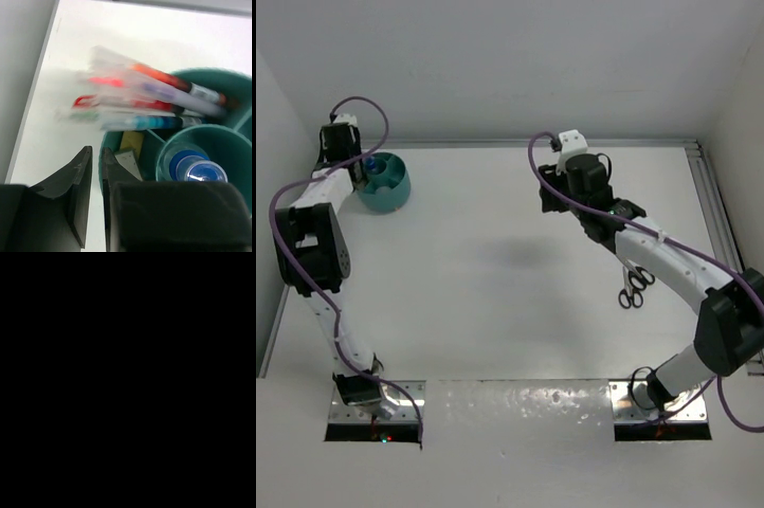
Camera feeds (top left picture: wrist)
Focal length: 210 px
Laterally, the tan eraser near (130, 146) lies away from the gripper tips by 3.1 centimeters to the right.
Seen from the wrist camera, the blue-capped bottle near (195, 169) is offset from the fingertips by 6.0 centimeters to the right.
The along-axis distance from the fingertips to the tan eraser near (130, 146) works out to 3.0 centimeters.
